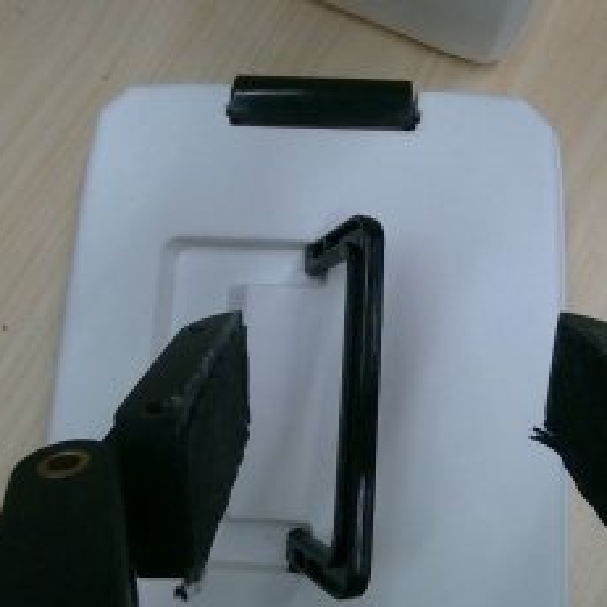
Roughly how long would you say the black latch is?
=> 68 mm.
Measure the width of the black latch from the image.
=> Roughly 19 mm.
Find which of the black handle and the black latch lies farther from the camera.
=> The black latch is further away.
